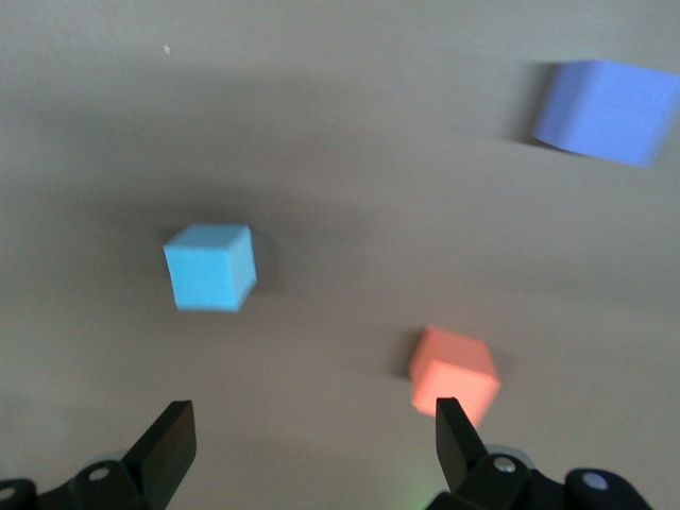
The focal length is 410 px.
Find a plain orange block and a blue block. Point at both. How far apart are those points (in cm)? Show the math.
Plain orange block: at (452, 366), depth ~ 38.7 cm
Blue block: at (610, 111), depth ~ 27.8 cm
Offset across the image ~ 21.8 cm
Depth offset = 38.7 - 27.8 = 10.9 cm
Distance = sqrt(offset across the image**2 + depth offset**2) = sqrt(21.8**2 + 10.9**2) = 24.4 cm
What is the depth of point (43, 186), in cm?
40.8
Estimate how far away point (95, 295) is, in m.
0.462
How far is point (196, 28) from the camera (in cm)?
33.7
